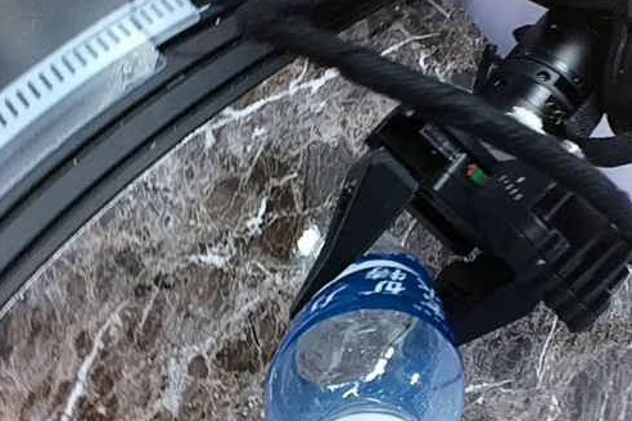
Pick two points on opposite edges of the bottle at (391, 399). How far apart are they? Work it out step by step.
Actual size: about 5.7 cm
Opposite edges: (266, 399), (463, 399)
Apparent size = 463 - 266 = 197 px
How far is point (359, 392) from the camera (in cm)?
10.6
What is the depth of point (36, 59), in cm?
24.6
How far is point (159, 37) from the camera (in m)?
0.30
